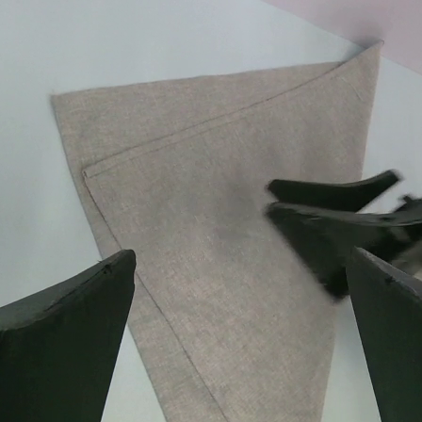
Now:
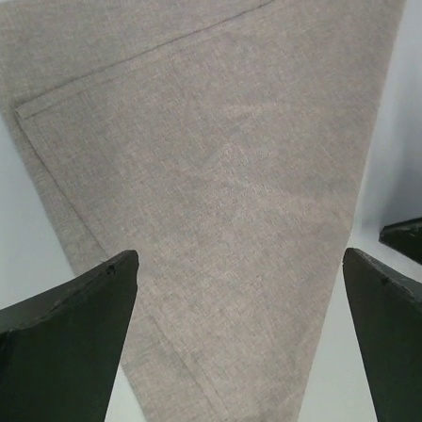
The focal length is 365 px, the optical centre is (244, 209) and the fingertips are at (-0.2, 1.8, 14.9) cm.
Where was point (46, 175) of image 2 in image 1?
[103, 224]
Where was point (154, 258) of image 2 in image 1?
[188, 297]
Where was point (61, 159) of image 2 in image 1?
[115, 211]
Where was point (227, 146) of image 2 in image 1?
[246, 204]
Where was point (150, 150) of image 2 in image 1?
[186, 205]
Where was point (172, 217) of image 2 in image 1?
[203, 262]
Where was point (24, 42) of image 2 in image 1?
[92, 120]
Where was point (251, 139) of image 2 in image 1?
[265, 200]
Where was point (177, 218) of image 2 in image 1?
[207, 263]
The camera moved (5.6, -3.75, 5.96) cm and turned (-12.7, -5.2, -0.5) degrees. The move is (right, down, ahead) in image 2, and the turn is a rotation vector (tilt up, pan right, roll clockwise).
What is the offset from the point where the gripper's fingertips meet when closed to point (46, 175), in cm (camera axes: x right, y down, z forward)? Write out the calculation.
Same point in image 1: (103, 224)
Lens distortion: small
With the camera's turn undone = (103, 224) rotated by (12.7, 5.2, 0.5) degrees = (138, 142)
Disparity in x = 138 − 46 = 92 px
Pixels from centre = 138 − 244 = -106 px
Depth = (focal length × move right − pixels from centre × move ahead) ÷ disparity = (365 × 5.6 − (-106) × 5.96) ÷ 92 = (2044 − (-631.76)) ÷ 92 = 2675.76 ÷ 92 = 29.1 cm
Right of the camera = (x − centre x) × depth ÷ focal length = (46 − 244) × 29.1 ÷ 365 = -15.8 cm
Down from the camera = (y − centre y) × depth ÷ focal length = (175 − 209) × 29.1 ÷ 365 = -2.7 cm
Offset = (right, down, depth) − fingertips = (-15.8, -2.7, 29.1) − (-0.2, 1.8, 14.9) = (-15.6, -4.5, 14.2) cm
Would closing now pinch that exact spot? no
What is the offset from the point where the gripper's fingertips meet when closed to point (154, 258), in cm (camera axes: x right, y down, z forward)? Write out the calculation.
Same point in image 1: (188, 297)
Lens distortion: small
With the camera's turn undone = (188, 297) rotated by (12.7, 5.2, 0.5) degrees = (222, 214)
Disparity in x = 222 − 154 = 68 px
Pixels from centre = 222 − 244 = -22 px
Depth = (focal length × move right − pixels from centre × move ahead) ÷ disparity = (365 × 5.6 − (-22) × 5.96) ÷ 68 = (2044 − (-131.12)) ÷ 68 = 2175.12 ÷ 68 = 32.0 cm
Right of the camera = (x − centre x) × depth ÷ focal length = (154 − 244) × 32.0 ÷ 365 = -7.9 cm
Down from the camera = (y − centre y) × depth ÷ focal length = (258 − 209) × 32.0 ÷ 365 = 4.3 cm
Offset = (right, down, depth) − fingertips = (-7.9, 4.3, 32.0) − (-0.2, 1.8, 14.9) = (-7.7, 2.5, 17.1) cm
Would closing now pinch that exact spot? no
